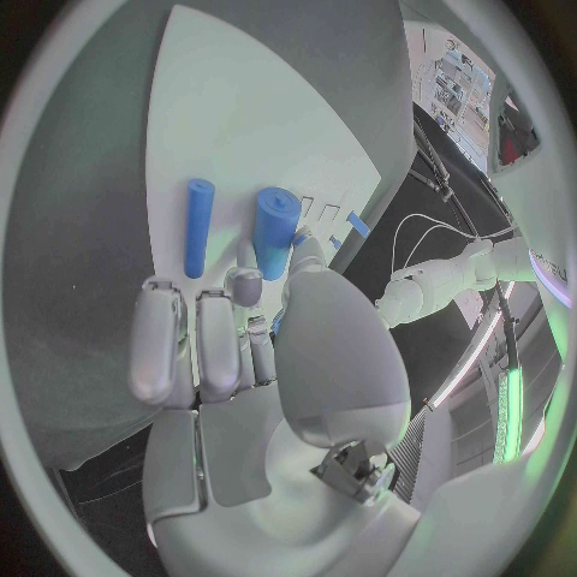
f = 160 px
### How much does the thinner blue cylinder measure along its longest side in inches? A rough figure will do. Leave out the unit.
2

